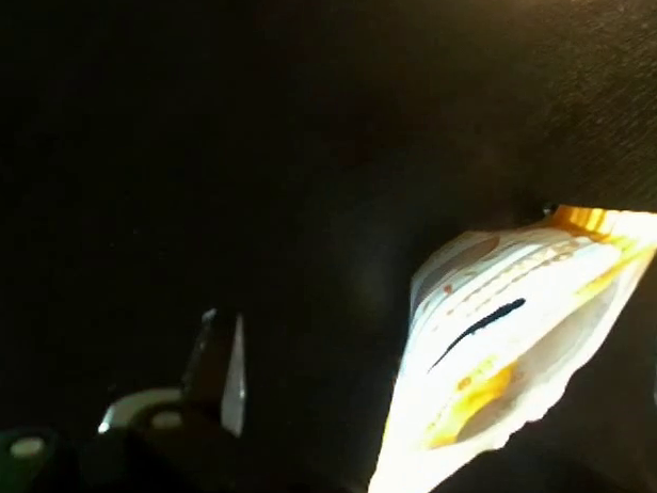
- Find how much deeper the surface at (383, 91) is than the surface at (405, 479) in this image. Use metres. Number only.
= 0.123
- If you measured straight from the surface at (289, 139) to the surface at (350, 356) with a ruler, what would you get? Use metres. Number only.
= 0.127
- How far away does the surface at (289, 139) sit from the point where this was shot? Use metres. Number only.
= 0.424
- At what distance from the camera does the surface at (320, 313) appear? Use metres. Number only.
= 0.441
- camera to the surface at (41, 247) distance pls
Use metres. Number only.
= 0.442
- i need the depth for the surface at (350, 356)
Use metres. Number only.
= 0.445
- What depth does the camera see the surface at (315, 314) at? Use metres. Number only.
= 0.442
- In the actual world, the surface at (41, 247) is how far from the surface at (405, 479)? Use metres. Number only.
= 0.258
